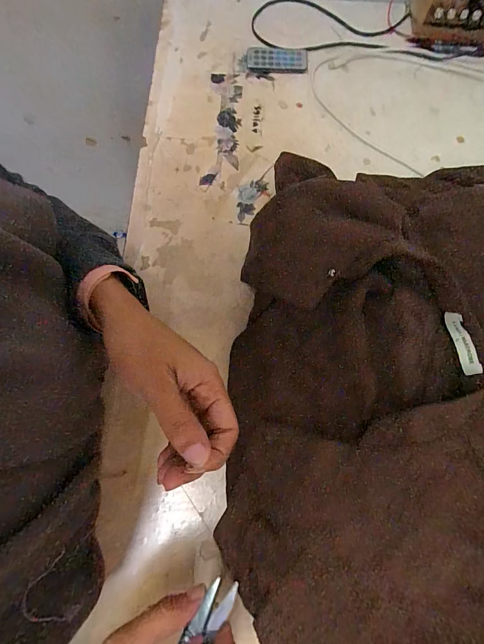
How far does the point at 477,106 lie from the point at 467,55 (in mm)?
90

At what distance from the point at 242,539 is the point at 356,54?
61.0cm

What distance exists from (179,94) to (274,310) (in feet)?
1.127

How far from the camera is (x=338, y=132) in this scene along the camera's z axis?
42.2 centimetres

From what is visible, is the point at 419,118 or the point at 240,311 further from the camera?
the point at 419,118

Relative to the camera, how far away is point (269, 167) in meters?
0.408

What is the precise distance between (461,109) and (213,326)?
17.61 inches

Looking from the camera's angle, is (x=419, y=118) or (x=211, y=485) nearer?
(x=211, y=485)

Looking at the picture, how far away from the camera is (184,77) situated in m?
0.455

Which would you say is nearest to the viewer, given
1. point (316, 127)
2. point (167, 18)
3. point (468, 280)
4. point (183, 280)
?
point (468, 280)

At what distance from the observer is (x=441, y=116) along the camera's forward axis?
0.424m

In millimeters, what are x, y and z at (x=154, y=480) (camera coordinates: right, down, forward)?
(-84, 153, 333)

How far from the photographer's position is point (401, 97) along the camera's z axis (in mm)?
442

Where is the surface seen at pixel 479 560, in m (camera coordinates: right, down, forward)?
(0.188, 0.186, 0.259)

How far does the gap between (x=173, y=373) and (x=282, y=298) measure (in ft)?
0.480

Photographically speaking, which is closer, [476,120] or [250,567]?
[250,567]

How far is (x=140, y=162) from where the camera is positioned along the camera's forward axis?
0.418 metres

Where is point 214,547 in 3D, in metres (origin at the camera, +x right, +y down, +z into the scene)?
(-0.024, 0.204, 0.313)

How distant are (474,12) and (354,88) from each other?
19.0 cm

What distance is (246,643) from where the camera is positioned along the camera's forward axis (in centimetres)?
28.7

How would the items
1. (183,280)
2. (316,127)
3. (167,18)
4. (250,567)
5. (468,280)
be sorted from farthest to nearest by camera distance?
(167,18), (316,127), (183,280), (468,280), (250,567)

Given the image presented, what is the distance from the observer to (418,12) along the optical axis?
1.460 feet

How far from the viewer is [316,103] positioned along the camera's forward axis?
431 mm
